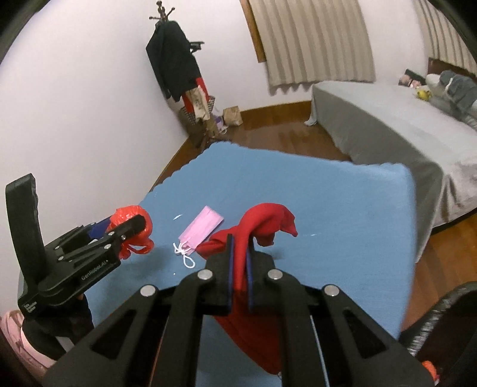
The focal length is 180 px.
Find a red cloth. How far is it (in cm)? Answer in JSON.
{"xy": [255, 333], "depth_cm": 8.7}
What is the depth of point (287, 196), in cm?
32.5
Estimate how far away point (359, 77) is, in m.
1.671
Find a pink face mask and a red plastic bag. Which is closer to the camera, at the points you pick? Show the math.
Pink face mask: pixel (206, 222), depth ≈ 30.1 cm
Red plastic bag: pixel (123, 214), depth ≈ 18.4 cm
Compare the depths: 18.4 < 30.1
Closer: red plastic bag
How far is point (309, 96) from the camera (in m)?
2.040
